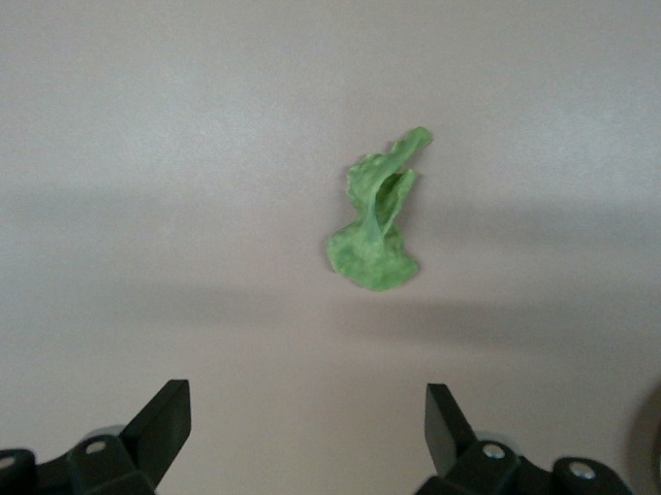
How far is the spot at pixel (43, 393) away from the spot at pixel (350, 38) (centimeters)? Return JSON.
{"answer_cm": 42.9}
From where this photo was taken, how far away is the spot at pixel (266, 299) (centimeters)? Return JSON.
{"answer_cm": 34.7}
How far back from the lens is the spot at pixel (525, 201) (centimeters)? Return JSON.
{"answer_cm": 31.3}
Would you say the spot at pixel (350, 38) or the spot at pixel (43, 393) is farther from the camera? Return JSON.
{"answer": "spot at pixel (43, 393)"}
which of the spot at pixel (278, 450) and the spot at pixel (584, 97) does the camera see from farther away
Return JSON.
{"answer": "spot at pixel (278, 450)"}
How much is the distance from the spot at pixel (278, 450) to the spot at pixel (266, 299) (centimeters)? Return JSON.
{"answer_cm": 14.8}
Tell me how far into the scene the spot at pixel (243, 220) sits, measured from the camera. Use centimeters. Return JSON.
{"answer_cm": 33.6}
